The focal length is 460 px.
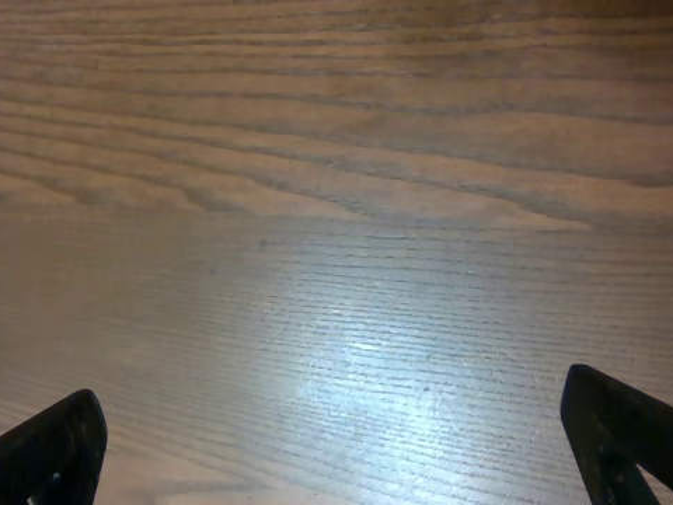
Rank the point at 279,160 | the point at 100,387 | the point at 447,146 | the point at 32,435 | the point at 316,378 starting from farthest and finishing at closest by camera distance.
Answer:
the point at 100,387, the point at 316,378, the point at 279,160, the point at 447,146, the point at 32,435

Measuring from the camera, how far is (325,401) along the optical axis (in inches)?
10.63

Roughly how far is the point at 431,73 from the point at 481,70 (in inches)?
0.88

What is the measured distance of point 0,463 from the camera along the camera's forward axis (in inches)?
2.56

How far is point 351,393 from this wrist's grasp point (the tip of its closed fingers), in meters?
0.176

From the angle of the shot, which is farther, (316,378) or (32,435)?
(316,378)

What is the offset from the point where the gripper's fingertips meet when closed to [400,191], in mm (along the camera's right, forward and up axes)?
(36, 135, 65)

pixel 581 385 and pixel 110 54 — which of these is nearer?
pixel 581 385

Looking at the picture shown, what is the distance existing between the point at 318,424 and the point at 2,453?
22.5cm

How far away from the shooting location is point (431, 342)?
24.5cm

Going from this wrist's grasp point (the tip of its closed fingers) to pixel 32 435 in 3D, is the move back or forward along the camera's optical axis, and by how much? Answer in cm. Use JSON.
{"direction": "back", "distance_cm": 2.2}

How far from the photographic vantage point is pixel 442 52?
21.1 cm

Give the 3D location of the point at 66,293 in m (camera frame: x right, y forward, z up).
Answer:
(-0.185, 0.303, -0.028)

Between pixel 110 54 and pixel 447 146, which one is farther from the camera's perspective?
pixel 110 54

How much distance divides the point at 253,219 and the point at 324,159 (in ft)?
0.176

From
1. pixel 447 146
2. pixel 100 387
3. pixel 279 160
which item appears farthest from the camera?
pixel 100 387

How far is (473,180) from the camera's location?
0.723 ft

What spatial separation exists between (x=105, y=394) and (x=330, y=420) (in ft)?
0.544

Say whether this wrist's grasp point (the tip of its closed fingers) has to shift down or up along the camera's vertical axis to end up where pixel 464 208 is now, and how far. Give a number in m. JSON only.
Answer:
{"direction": "up", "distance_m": 0.056}

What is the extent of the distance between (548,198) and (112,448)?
1.089 ft

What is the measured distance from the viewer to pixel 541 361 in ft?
0.761

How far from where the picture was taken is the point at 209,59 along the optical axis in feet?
0.785

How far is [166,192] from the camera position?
0.868ft

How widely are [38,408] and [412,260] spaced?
309mm

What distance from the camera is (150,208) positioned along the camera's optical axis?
0.886ft

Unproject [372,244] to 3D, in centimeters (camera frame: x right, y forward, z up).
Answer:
(1.9, 24.0, 0.4)

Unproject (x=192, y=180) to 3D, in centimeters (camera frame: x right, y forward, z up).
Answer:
(-8.3, 25.9, 4.2)
